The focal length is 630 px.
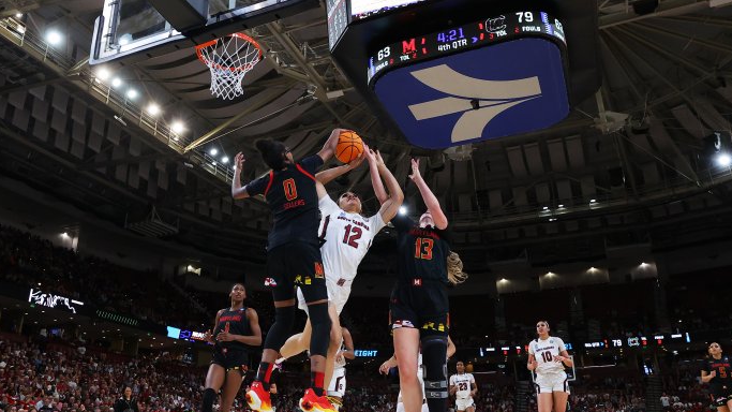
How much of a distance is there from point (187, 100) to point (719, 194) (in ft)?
90.2

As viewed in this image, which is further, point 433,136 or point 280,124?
point 280,124

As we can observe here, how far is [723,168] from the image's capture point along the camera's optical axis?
30.0m

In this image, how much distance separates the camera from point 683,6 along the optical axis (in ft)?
58.3

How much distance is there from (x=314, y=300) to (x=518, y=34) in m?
4.70

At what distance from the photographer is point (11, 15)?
1741 cm

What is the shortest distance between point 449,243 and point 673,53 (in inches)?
785

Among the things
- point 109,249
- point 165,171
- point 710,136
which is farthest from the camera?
point 109,249

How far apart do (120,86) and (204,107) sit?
4.17 meters

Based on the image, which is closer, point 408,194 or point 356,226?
point 356,226

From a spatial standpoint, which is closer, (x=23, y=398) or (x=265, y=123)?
(x=23, y=398)

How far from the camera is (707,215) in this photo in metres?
35.2

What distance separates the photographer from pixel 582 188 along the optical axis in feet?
116

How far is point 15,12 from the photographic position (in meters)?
17.3

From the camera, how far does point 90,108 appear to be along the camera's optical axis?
2508 cm

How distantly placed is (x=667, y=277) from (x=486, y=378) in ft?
43.5

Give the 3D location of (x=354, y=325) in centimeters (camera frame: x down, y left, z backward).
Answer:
(787, 78, -4192)

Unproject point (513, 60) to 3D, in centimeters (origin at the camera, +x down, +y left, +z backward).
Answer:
(-190, -193, -819)

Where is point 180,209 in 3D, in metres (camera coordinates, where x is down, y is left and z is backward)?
(0.19, 9.74, -33.14)

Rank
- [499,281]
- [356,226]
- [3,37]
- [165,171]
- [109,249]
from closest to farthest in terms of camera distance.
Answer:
[356,226], [3,37], [165,171], [109,249], [499,281]

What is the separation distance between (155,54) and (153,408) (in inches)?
786

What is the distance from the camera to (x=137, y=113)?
885 inches

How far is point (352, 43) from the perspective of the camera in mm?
8428
